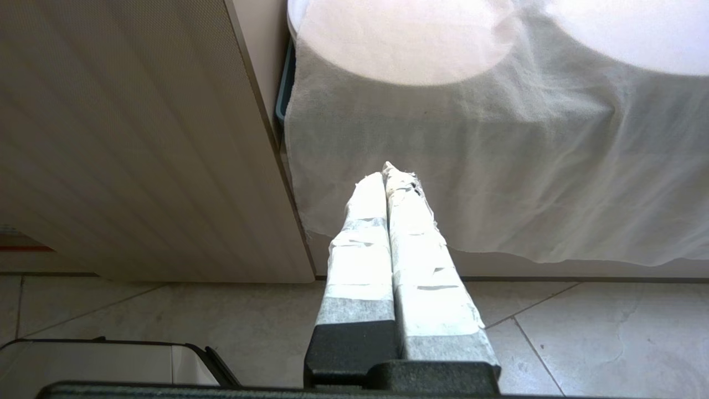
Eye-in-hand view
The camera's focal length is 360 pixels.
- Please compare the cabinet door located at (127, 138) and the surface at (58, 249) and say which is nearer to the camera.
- It looks like the cabinet door located at (127, 138) is nearer.
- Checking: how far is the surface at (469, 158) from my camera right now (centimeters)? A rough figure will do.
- Depth: 36 centimeters.
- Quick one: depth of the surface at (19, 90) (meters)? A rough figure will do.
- It's 0.28 meters away.
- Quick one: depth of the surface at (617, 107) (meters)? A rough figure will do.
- 0.33 meters or so.
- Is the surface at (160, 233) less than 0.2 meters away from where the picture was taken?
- No.
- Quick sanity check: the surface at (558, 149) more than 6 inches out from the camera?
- Yes.
